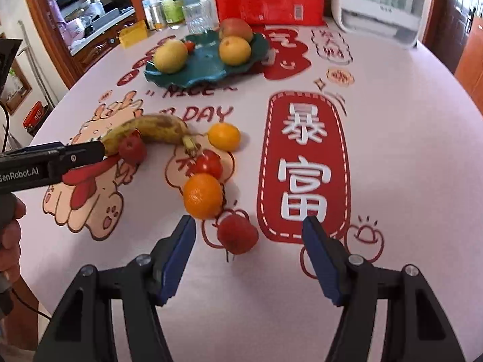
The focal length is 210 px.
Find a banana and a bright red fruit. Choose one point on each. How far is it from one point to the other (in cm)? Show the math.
Banana: at (160, 128), depth ~ 22.4 cm
Bright red fruit: at (237, 234), depth ~ 15.0 cm
Gap across the image ~ 13.5 cm
Depth gap = 22.4 - 15.0 = 7.4 cm
Total distance = sqrt(gap across the image**2 + depth gap**2) = sqrt(13.5**2 + 7.4**2) = 15.4 cm
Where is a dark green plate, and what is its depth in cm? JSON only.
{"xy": [204, 65], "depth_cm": 33.8}
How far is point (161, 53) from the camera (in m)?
0.299
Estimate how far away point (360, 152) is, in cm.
21.3
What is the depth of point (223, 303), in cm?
14.2
